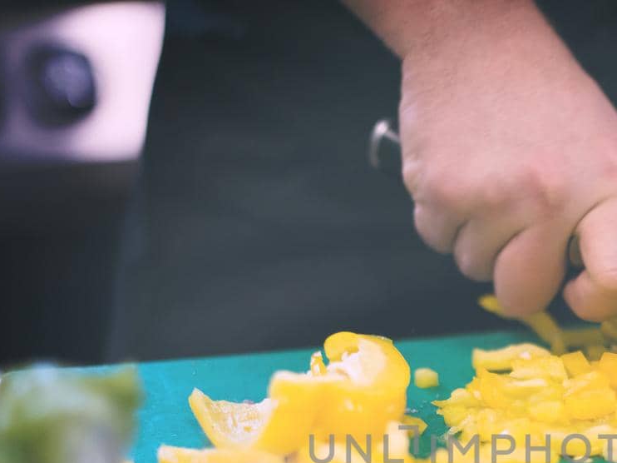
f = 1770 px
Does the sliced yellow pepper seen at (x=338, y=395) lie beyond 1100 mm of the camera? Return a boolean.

False

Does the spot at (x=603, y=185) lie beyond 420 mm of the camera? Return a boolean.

True

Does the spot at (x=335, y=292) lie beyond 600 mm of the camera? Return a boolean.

True

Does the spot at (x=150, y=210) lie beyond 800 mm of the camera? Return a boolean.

True

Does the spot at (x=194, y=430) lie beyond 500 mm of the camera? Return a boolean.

True

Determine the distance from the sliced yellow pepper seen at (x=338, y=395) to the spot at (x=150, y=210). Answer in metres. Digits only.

0.325

